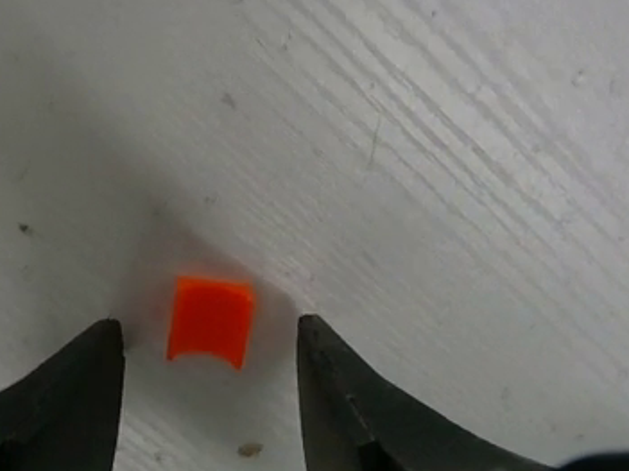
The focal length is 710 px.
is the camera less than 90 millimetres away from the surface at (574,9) no
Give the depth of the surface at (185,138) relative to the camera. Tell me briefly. Estimated at 140 millimetres.
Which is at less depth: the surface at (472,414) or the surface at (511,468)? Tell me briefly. Looks like the surface at (511,468).
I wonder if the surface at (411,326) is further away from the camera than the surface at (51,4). yes
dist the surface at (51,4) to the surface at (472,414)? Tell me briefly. The distance is about 128 millimetres.
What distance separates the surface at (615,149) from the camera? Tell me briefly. Around 158 millimetres.
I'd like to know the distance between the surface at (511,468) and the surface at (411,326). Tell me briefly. Around 88 millimetres, point to point.
